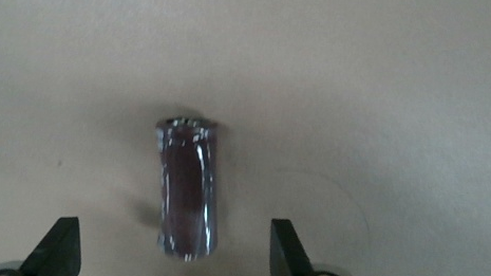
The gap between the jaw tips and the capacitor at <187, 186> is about 3 centimetres.
